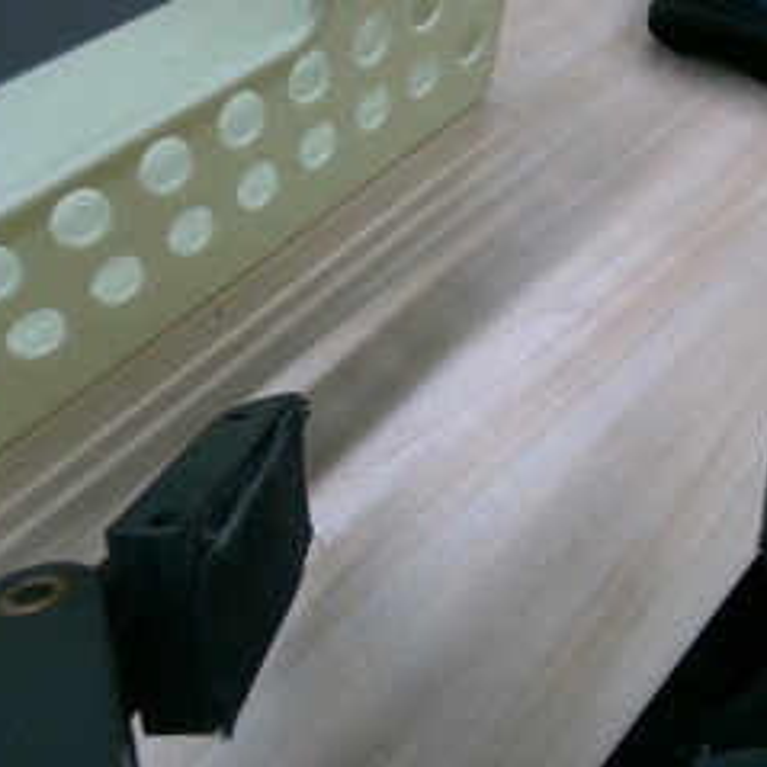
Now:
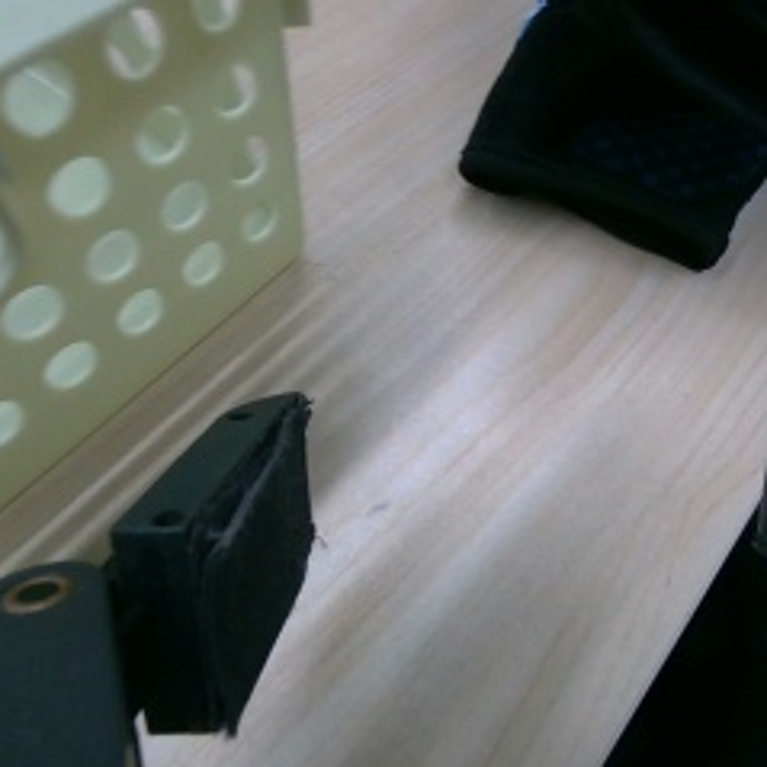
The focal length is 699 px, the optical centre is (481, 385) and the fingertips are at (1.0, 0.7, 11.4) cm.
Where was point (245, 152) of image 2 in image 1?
out of view
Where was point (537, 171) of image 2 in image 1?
[728, 18]
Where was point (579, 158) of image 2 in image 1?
[763, 11]
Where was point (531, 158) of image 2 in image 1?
[722, 6]
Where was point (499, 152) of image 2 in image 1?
[690, 3]
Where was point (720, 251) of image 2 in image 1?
out of view
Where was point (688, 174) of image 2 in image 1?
out of view
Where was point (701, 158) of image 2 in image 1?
out of view
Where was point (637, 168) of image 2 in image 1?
out of view
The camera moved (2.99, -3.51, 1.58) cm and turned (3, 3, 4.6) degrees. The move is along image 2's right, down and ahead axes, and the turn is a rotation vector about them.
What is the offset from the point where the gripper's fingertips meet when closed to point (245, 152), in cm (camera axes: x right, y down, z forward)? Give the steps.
Match in image 1: out of view, so can't triangulate
Estimated depth ≈ 12.5 cm
Right of the camera = (x − centre x) × depth / focal length = (245 − 481) × 12.5 / 699 = -4.2 cm
Down from the camera = (y − centre y) × depth / focal length = (152 − 385) × 12.5 / 699 = -4.2 cm
From the fingertips = (right, down, depth) − fingertips = (-4.2, -4.2, 12.5) − (1.0, 0.7, 11.4) = (-5.2, -4.9, 1.1) cm
Between the fingers? no
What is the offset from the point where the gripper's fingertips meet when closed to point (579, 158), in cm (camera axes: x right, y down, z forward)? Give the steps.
Match in image 1: (763, 11)
Lens distortion: small
With the camera's turn undone = (763, 11) rotated by (-3, -3, -4.6) degrees = (687, 44)
Shift in y = 44 − 158 = -114 px
Pixels from centre = 44 − 385 = -341 px
Depth = (focal length × move down − pixels from centre × move ahead) / shift = (699 × (-3.51) − (-341) × 1.58) / (-114) = (-2453.49 − (-538.78)) / (-114) = -1914.71 / (-114) = 16.8 cm
Right of the camera = (x − centre x) × depth / focal length = (579 − 481) × 16.8 / 699 = 2.4 cm
Down from the camera = (y − centre y) × depth / focal length = (158 − 385) × 16.8 / 699 = -5.5 cm
From the fingertips = (right, down, depth) − fingertips = (2.4, -5.5, 16.8) − (1.0, 0.7, 11.4) = (1.4, -6.2, 5.4) cm
Between the fingers? no
